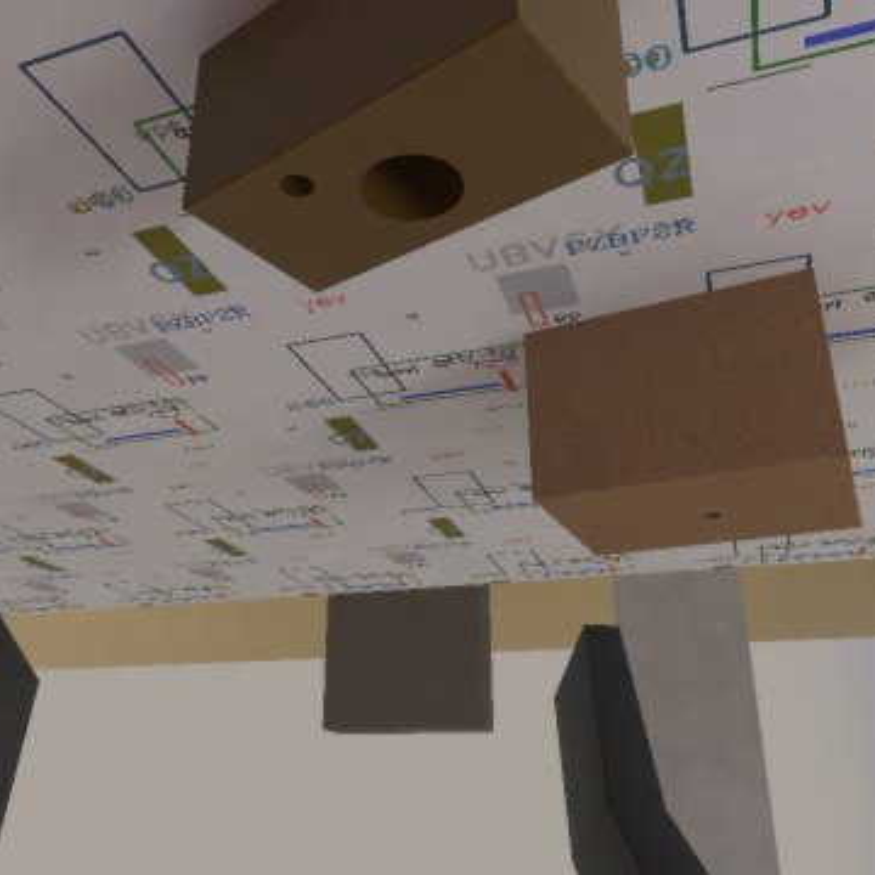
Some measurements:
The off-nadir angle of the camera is 67 degrees.
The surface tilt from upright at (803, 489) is 90 degrees.
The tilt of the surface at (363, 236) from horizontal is 0 degrees.
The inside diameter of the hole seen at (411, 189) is 2.2 cm.
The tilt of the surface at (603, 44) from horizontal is 90 degrees.
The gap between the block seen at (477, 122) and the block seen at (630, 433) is 11.9 cm.
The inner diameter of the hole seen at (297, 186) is 0.7 cm.
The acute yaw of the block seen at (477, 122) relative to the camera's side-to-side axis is 35 degrees.
